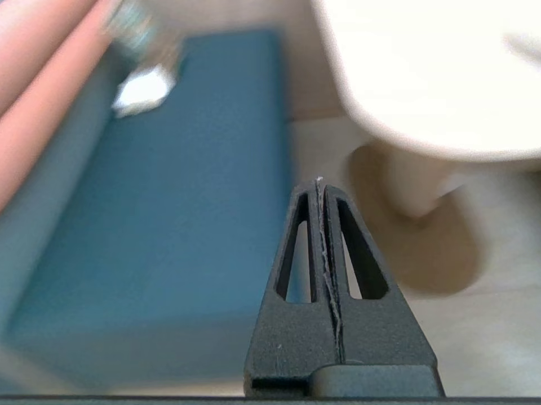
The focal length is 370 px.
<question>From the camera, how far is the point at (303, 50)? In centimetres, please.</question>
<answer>151.3</answer>
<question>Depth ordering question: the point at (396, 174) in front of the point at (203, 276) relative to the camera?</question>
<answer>Nope</answer>
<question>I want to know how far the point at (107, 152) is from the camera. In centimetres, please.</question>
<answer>91.4</answer>
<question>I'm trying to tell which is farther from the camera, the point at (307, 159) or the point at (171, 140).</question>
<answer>point at (307, 159)</answer>
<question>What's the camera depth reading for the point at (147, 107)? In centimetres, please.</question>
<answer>103.5</answer>
